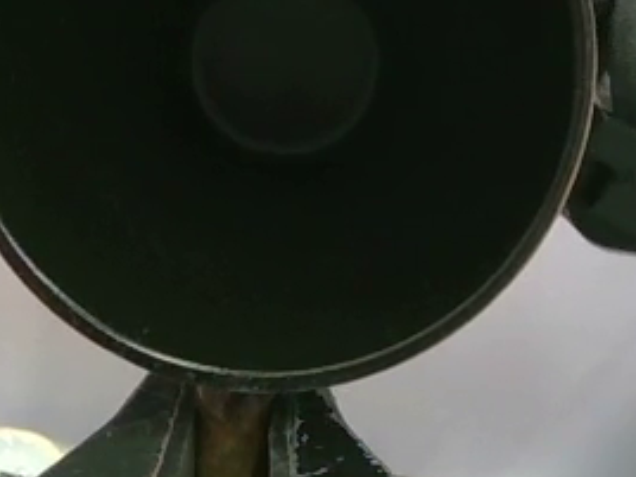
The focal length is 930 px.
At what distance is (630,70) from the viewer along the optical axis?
1.020 feet

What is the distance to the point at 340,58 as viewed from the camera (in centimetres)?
14.0

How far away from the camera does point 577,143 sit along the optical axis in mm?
96

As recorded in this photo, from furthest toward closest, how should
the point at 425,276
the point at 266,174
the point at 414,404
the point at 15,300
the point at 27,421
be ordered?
1. the point at 414,404
2. the point at 27,421
3. the point at 15,300
4. the point at 266,174
5. the point at 425,276

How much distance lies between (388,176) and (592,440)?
0.754 metres

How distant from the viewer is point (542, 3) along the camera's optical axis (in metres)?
0.099

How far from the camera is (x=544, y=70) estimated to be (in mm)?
100

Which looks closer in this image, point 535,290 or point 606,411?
point 535,290

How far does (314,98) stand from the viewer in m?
0.143

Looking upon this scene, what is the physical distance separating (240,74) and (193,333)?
0.170 feet

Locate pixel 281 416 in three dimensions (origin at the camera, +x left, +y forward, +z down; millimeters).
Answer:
(4, 108, 21)

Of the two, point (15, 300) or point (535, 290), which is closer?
point (15, 300)

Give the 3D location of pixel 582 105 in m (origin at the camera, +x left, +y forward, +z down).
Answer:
(-0.027, 0.094, -0.014)

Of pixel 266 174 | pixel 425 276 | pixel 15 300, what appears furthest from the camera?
pixel 15 300

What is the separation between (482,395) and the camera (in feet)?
2.593

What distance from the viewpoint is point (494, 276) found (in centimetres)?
9.8

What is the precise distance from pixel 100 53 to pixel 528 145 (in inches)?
2.16

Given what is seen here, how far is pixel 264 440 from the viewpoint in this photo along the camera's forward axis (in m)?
0.115

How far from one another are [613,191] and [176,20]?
8.67 inches

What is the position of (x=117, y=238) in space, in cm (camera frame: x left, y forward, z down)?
(2.4, 11.1, 0.0)

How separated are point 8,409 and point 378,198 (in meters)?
0.677

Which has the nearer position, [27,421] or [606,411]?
[27,421]

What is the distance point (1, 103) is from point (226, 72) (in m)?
0.048
